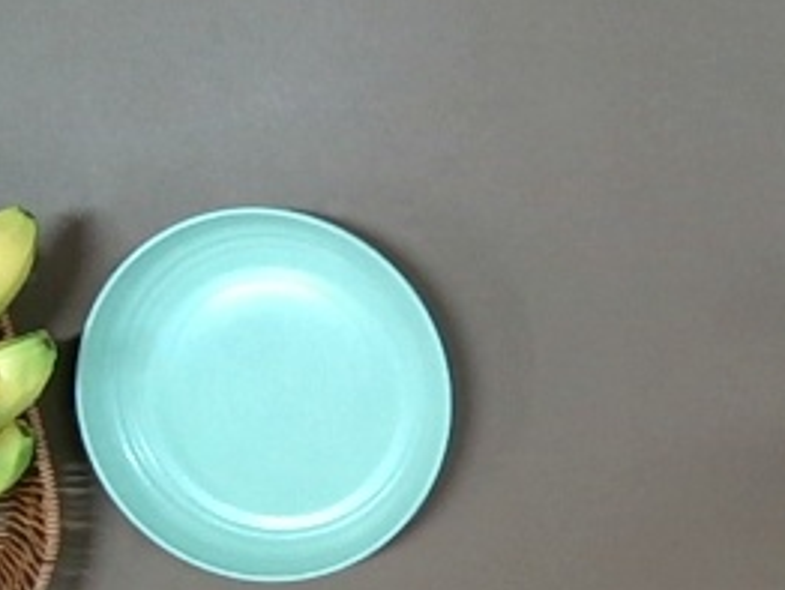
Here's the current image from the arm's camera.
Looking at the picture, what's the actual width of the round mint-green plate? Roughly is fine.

about 20 cm

